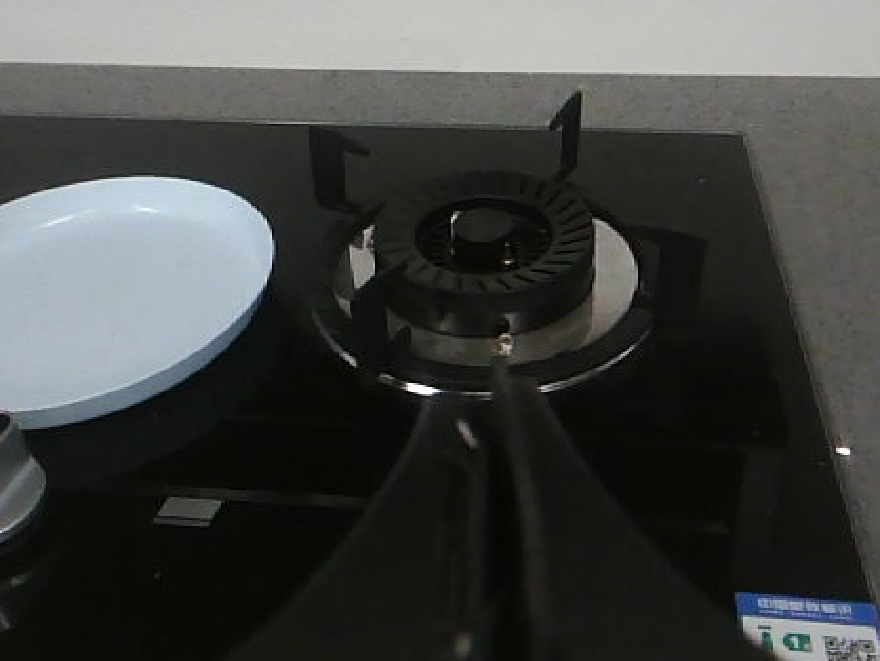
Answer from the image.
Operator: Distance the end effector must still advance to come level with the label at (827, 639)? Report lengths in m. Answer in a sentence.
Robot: Along where the gripper points, the separation between its tips and the label at (827, 639) is 0.139 metres.
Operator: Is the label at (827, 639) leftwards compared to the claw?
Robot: no
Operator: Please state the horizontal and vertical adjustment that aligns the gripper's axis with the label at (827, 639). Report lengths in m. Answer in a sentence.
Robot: To center the label at (827, 639) on the tool axis, the gripper moves 0.112 metres to the right and 0.168 metres down.
